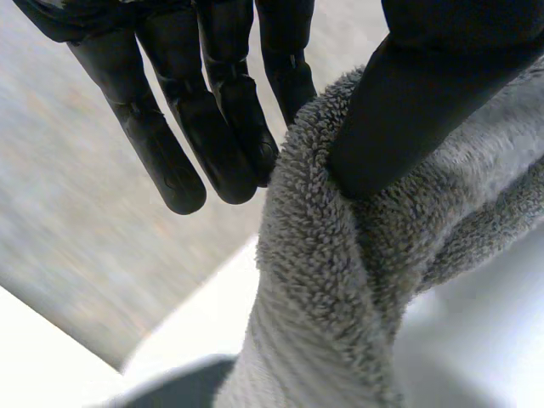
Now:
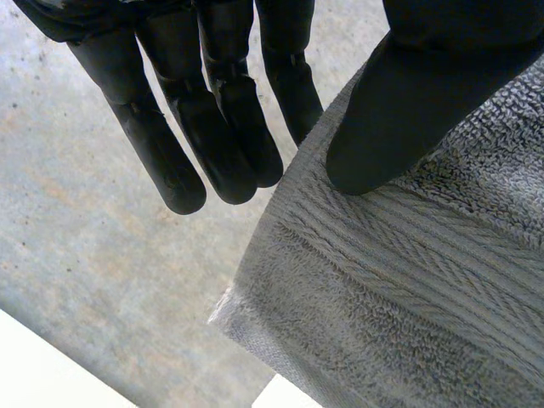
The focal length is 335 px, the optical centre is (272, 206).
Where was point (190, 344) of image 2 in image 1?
[101, 252]
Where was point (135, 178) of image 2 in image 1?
[42, 47]
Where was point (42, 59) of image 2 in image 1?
out of view
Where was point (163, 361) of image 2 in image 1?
[68, 267]
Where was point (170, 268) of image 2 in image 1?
[82, 164]
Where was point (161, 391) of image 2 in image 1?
[65, 298]
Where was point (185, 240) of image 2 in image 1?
[103, 135]
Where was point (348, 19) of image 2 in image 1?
out of view
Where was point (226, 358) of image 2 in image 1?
[142, 272]
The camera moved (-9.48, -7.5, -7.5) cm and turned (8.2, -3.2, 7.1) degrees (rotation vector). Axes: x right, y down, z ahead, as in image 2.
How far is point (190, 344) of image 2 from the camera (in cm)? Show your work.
In image 1: (101, 252)
Lens distortion: small
Corrected for the turn = (101, 252) rotated by (-8.2, 3.2, -7.1) degrees = (128, 320)
Parallax in x = 128 - 190 = -62 px
Pixels from centre = 128 - 272 = -144 px
Depth = (focal length * move right - pixels from centre * move ahead) / parallax = (335 * (-9.48) - (-144) * (-7.5)) / (-62) = (-3175.8 - 1080) / (-62) = -4255.8 / (-62) = 68.6 cm
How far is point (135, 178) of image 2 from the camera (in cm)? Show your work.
In image 1: (42, 47)
Lens distortion: small
Corrected for the turn = (42, 47) rotated by (-8.2, 3.2, -7.1) degrees = (65, 132)
Parallax in x = 65 - 135 = -70 px
Pixels from centre = 65 - 272 = -207 px
Depth = (focal length * move right - pixels from centre * move ahead) / parallax = (335 * (-9.48) - (-207) * (-7.5)) / (-70) = (-3175.8 - 1552.5) / (-70) = -4728.3 / (-70) = 67.5 cm
